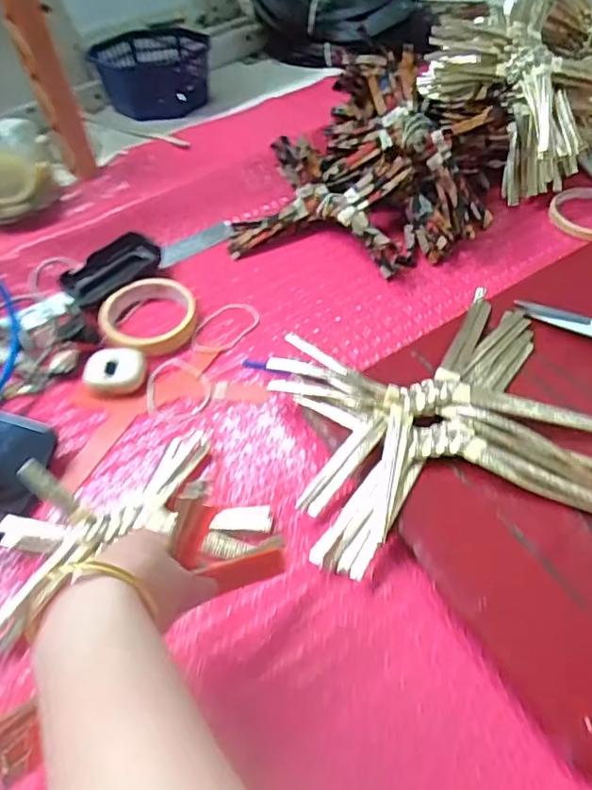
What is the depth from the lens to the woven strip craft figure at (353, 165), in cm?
59.2
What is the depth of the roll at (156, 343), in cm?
54.6
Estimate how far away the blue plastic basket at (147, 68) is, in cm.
73.9
